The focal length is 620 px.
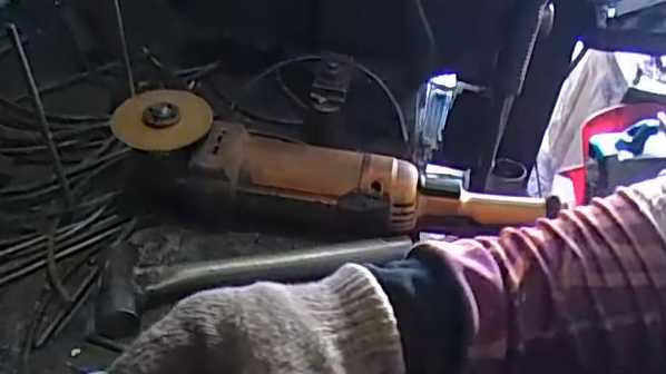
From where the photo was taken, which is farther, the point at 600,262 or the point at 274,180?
the point at 274,180

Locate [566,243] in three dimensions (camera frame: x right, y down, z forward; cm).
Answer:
(11.7, 2.8, 31.1)

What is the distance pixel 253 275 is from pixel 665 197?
0.957 ft

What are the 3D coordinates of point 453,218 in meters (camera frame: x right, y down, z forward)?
(0.102, 0.027, 0.522)

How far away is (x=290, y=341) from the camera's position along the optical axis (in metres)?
0.258

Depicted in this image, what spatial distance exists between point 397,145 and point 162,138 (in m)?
0.246

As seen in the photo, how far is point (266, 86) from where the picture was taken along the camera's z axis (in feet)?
2.227

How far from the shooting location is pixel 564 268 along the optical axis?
304 mm

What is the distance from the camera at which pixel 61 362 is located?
43.3 cm

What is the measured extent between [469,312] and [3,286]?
1.199ft

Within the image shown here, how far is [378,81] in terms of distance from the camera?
645 mm

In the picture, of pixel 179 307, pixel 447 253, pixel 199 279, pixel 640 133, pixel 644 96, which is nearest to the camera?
pixel 179 307

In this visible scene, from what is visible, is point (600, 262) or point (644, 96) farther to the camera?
point (644, 96)

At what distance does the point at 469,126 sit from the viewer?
1501 millimetres

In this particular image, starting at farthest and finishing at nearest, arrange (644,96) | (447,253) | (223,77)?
(644,96) > (223,77) > (447,253)

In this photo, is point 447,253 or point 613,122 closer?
point 447,253

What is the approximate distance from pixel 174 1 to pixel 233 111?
7.41 inches

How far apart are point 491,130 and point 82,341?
3.930 feet

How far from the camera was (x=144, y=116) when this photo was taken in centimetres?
49.7

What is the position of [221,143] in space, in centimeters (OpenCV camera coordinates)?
(-9.2, -3.6, 51.1)

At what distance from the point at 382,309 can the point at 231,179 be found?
25.4cm

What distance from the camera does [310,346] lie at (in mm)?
259

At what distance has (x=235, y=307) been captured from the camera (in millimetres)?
270
